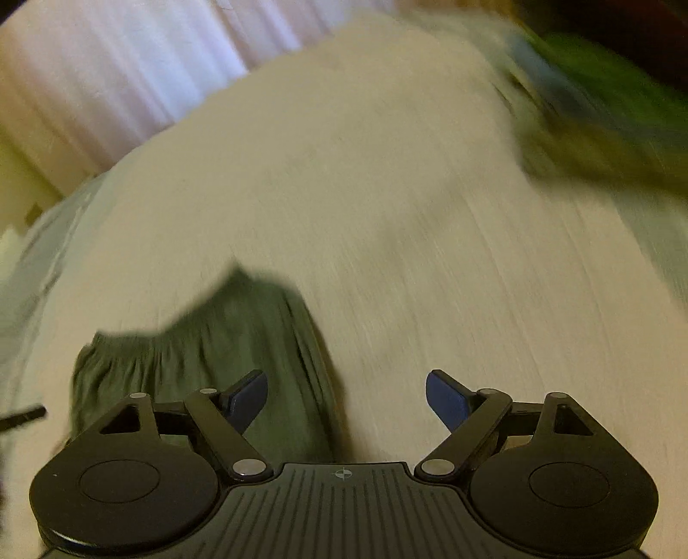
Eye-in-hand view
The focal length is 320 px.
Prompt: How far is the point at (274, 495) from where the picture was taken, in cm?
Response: about 4.9 centimeters

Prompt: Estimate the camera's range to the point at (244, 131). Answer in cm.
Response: about 46.0 centimeters

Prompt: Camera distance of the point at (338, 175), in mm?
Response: about 299 millimeters

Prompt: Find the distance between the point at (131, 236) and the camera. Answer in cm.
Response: about 42.9 centimeters

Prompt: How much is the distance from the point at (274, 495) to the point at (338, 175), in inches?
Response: about 11.6 inches

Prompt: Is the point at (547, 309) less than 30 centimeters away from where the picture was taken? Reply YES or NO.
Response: YES

